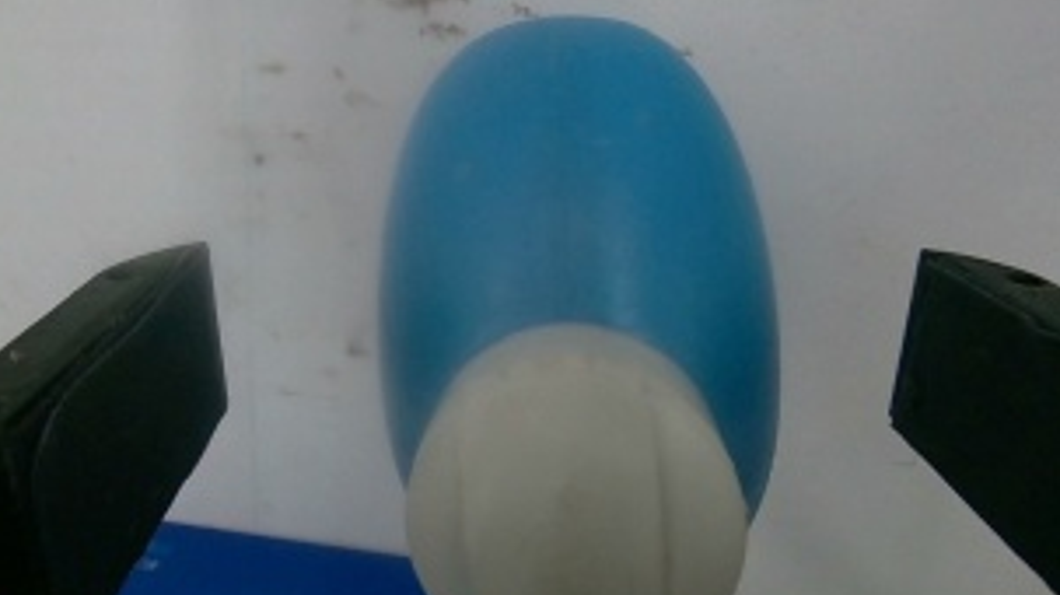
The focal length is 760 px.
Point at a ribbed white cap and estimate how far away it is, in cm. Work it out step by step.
Pixel: (578, 330)
Endpoints: (407, 483), (736, 483)
Size in pixels = 736 - 407 = 329 px
Actual size ≈ 3.2 cm
Distance = focal length * actual size / size in pixels = 760 * 3.2 / 329 = 7.4 cm
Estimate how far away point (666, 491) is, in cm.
6.8
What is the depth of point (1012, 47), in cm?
22.7
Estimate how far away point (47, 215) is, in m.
0.28
